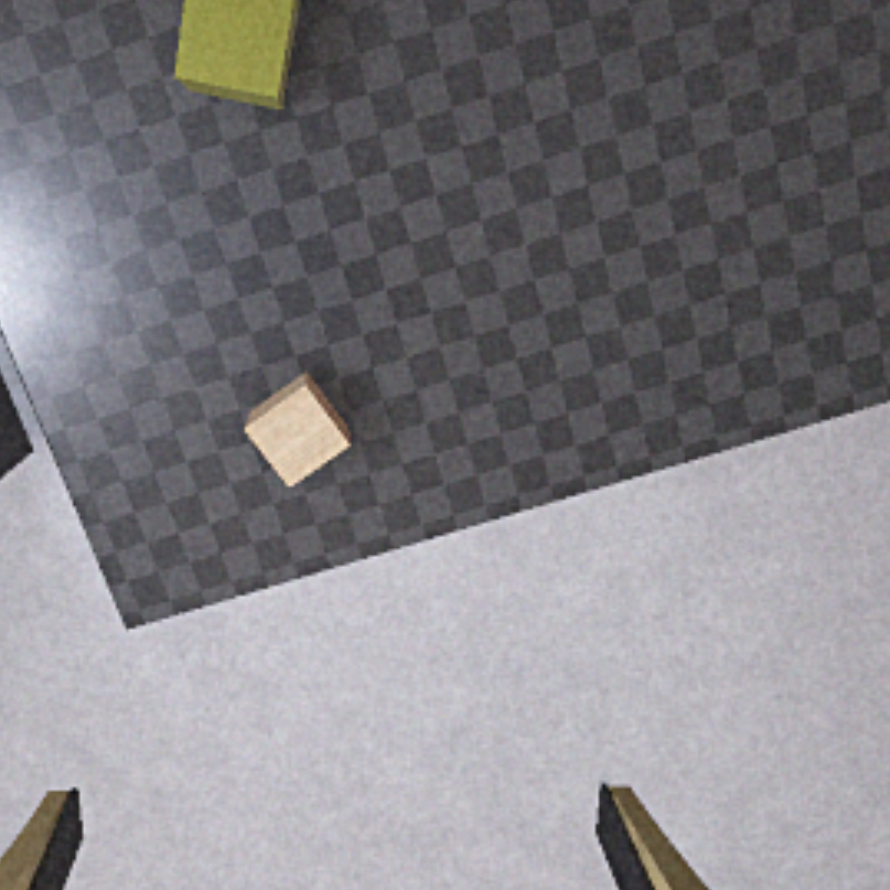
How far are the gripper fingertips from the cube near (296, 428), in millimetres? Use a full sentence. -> Distance from the claw tips to the cube near (296, 428) is estimated at 283 mm.
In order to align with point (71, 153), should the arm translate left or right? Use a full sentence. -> Point (71, 153) is positioned to the gripper's left.
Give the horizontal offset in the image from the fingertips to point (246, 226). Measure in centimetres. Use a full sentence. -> The horizontal offset in the image from the tool tip to point (246, 226) is 4.5 cm left.
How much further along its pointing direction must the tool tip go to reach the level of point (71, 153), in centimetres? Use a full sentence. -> The forward offset of point (71, 153) from the gripper's fingertips along the gripper's axis is 32.2 cm.
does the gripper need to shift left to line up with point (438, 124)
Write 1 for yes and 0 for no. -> 0
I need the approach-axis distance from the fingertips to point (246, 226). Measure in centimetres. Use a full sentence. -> Along the gripper's pointing direction, point (246, 226) lies ahead of the fingertips by 32.2 cm.
